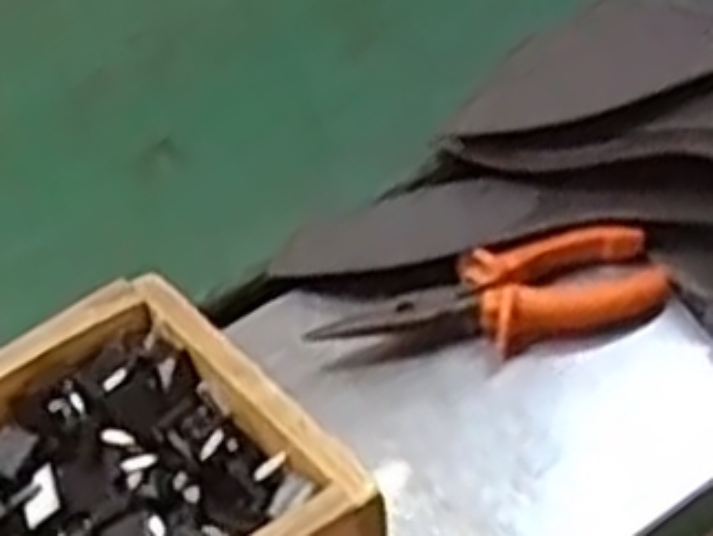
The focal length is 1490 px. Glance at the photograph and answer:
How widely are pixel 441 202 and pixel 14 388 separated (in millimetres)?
243

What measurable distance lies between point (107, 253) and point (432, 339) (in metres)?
0.190

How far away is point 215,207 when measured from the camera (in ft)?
2.516

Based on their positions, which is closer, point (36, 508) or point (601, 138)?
point (36, 508)

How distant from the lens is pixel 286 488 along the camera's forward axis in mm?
549

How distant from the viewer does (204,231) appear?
0.754m

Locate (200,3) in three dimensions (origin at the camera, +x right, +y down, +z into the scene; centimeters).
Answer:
(-9.2, -15.4, 87.8)

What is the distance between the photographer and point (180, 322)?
58.6 centimetres

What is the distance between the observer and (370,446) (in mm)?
618

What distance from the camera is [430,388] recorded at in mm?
638

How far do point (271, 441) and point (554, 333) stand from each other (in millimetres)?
152

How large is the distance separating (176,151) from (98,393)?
0.813ft

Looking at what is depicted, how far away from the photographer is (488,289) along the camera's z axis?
654 millimetres

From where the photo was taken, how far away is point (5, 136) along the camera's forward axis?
811 mm

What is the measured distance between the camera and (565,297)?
644mm

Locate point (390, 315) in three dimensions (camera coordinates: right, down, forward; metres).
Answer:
(0.015, 0.021, 0.649)

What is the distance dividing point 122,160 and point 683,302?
30.3 cm

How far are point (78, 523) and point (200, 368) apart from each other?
0.077m

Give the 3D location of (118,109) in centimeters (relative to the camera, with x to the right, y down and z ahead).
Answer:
(-13.0, -8.6, 81.5)
